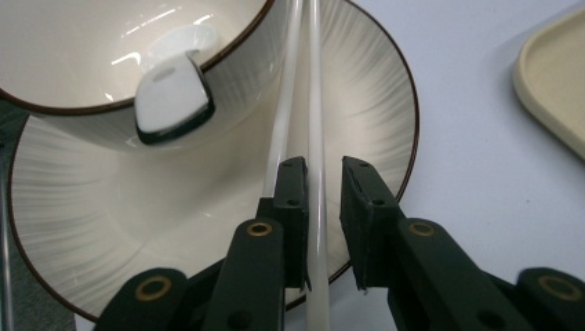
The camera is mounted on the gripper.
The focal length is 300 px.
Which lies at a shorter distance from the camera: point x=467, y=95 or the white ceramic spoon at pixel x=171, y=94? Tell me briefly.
The white ceramic spoon at pixel x=171, y=94 is the nearer one.

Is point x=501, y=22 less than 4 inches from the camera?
No.

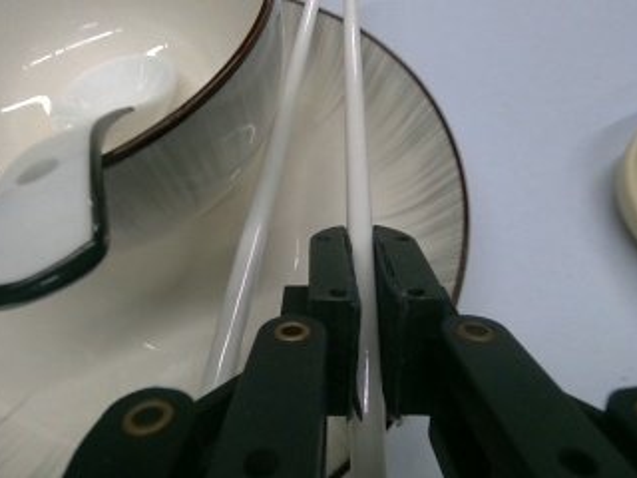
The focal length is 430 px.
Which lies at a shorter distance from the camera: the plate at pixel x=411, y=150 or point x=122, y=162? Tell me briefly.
Point x=122, y=162 is the nearer one.

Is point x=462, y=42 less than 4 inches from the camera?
No.

